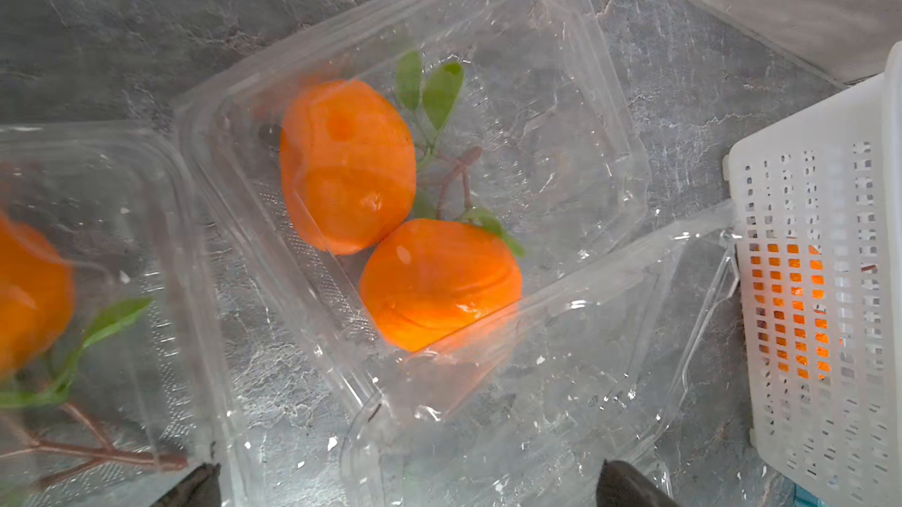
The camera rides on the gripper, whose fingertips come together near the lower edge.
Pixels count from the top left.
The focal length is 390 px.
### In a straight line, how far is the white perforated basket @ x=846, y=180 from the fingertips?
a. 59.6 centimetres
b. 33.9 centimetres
b. 33.9 centimetres

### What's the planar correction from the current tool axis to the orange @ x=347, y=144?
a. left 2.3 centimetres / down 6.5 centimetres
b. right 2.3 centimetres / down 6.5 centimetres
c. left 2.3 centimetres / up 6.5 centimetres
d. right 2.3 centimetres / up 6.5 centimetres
c. left 2.3 centimetres / up 6.5 centimetres

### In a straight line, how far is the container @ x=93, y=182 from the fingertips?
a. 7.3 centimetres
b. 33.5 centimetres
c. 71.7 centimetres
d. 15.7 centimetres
d. 15.7 centimetres

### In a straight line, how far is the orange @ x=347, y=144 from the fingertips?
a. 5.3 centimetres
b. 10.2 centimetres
b. 10.2 centimetres

